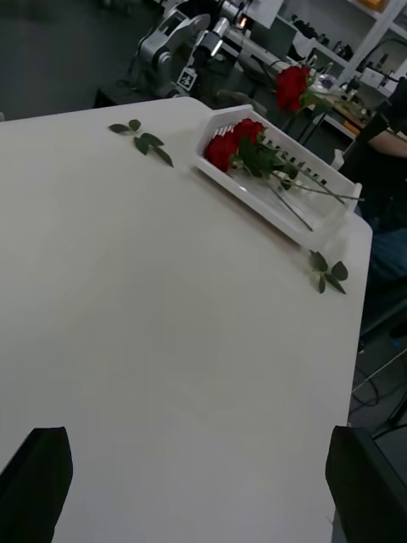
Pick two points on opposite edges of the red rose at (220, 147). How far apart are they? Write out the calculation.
Real span ≈ 6.1 cm
Edges: (209, 142), (233, 154)
Span in the image = √((233 - 209)² + (154 - 142)²) = 27 px
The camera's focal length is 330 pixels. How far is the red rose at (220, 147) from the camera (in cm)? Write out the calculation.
Depth = focal length × real span / span in the image = 330 × 6.1 / 27 = 74.6 cm
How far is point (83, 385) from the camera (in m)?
0.341
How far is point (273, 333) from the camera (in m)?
0.516
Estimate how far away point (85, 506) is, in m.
0.276
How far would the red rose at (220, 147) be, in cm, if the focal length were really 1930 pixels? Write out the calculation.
Depth = focal length × real span / span in the image = 1930 × 6.1 / 27 = 436.0 cm
